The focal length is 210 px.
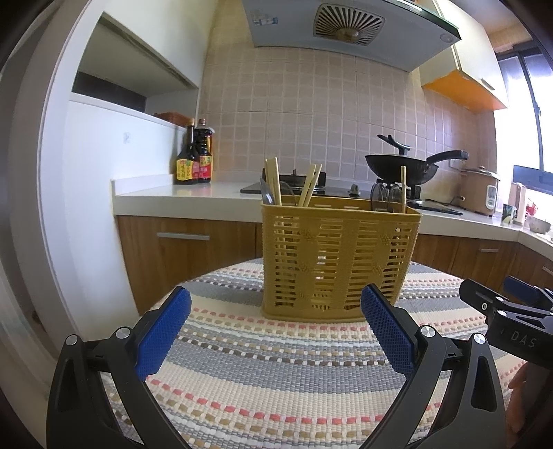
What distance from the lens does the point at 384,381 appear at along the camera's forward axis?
0.498 feet

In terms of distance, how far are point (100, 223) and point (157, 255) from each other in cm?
18.2

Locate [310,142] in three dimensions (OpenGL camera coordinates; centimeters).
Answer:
(16.5, 42.4, -96.3)

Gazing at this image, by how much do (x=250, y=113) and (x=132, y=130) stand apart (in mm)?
607

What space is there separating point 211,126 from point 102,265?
825mm

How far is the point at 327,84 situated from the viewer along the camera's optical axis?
874 millimetres

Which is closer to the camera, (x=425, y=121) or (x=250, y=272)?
(x=250, y=272)

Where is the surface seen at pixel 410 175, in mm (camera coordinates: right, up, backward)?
(474, 193, -631)

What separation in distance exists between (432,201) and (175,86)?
4.809ft

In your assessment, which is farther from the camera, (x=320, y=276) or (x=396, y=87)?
(x=396, y=87)

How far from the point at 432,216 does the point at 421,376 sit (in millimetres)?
533

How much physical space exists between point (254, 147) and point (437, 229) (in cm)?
85.0

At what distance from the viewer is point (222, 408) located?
13.1cm

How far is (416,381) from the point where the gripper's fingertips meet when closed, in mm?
100

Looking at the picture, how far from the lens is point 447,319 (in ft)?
0.720

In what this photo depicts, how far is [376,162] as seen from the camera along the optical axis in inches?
27.67

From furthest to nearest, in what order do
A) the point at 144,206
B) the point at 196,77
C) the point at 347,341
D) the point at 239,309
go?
1. the point at 196,77
2. the point at 144,206
3. the point at 239,309
4. the point at 347,341

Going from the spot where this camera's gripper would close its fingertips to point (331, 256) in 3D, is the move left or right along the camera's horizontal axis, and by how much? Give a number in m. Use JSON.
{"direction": "right", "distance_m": 0.060}

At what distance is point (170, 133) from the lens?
0.708 m

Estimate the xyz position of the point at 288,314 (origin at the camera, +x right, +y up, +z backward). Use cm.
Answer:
(1.5, -10.8, -25.4)

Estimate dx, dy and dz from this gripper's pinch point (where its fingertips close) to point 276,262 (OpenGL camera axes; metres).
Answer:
(0.000, -0.002, -0.103)

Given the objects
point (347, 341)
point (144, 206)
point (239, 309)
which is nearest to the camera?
point (347, 341)

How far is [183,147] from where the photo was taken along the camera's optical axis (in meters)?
0.750

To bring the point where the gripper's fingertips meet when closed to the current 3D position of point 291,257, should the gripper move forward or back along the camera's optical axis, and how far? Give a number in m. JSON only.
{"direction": "forward", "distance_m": 0.098}

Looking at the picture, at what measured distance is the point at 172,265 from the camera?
50.0 cm

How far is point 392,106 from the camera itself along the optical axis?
88.1 cm

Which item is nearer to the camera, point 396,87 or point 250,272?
point 250,272
